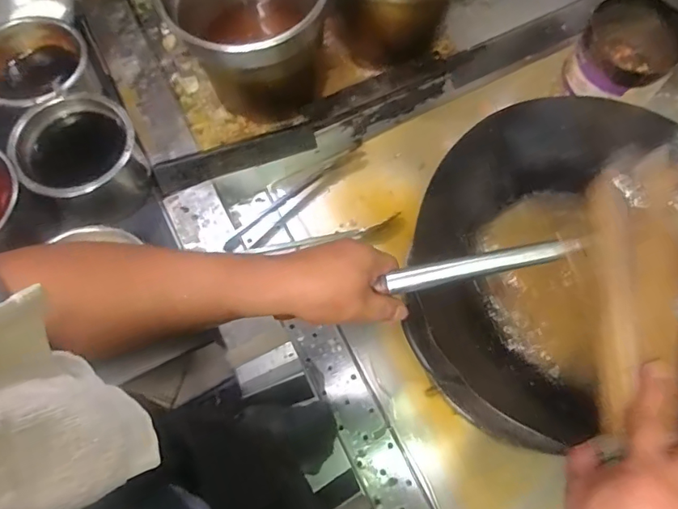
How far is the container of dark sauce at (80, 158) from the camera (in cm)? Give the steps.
Edges: (9, 158), (148, 159)
Real span: about 19.7 cm
Apparent span = sqrt((148 - 9)^2 + (159 - 158)^2) = 139 px
Focal length: about 500 px
Distance = focal length * real span / apparent span = 500 * 19.7 / 139 = 70.9 cm
